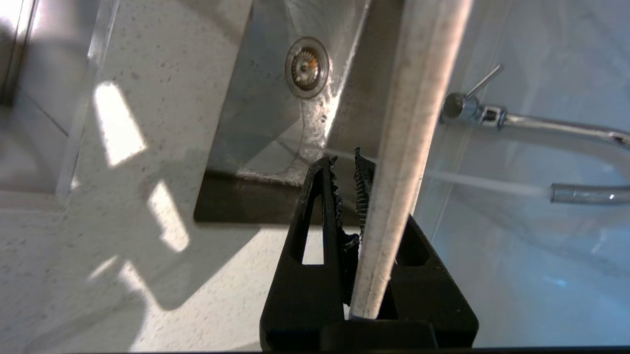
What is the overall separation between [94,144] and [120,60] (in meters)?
0.062

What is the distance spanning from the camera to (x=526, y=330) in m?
0.547

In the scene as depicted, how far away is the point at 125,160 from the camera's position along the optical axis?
0.243 metres

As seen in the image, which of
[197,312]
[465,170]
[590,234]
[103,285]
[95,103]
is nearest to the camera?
[95,103]

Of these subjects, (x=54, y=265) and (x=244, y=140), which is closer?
(x=54, y=265)

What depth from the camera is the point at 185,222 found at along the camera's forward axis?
0.968ft

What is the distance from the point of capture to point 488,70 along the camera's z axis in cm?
62.3

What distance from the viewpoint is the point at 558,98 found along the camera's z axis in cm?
54.9

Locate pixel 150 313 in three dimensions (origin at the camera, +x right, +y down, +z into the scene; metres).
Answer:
(-0.157, 0.130, 0.301)

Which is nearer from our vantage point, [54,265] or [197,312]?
[54,265]

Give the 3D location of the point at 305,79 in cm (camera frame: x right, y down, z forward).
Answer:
(-2.0, -19.9, 65.1)

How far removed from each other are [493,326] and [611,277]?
201 mm

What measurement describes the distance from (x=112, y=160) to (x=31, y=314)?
0.414 ft

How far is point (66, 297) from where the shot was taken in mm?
243

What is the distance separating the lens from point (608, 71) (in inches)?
20.19

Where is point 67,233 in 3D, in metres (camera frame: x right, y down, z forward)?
(-0.181, 0.041, 0.230)

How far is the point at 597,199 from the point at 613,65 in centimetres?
21.8

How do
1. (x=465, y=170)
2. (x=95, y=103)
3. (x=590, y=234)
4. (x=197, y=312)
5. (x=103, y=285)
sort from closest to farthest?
(x=95, y=103) → (x=103, y=285) → (x=197, y=312) → (x=590, y=234) → (x=465, y=170)

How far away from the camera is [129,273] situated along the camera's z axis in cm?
27.3

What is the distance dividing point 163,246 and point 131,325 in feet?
0.269

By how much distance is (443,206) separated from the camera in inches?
25.59

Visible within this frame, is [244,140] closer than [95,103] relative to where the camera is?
No

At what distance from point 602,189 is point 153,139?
641 mm
